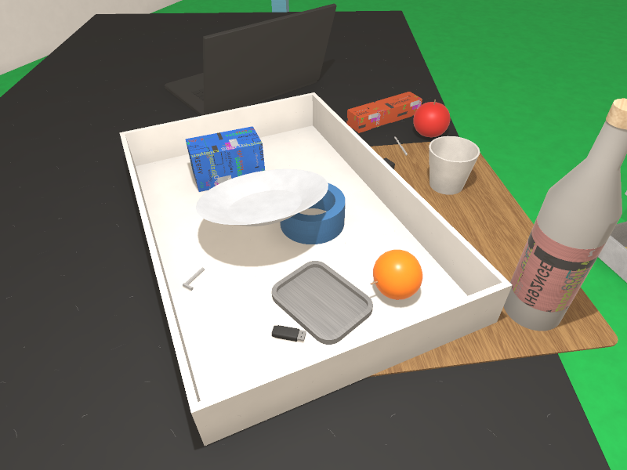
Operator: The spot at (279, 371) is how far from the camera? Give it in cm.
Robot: About 47.8cm.
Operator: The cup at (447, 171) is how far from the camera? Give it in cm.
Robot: About 78.2cm.
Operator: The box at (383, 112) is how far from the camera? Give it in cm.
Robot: About 99.6cm.
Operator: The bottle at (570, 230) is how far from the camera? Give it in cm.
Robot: About 49.2cm.
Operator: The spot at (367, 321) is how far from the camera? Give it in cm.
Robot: About 61.3cm.
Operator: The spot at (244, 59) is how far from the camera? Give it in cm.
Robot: About 97.4cm.
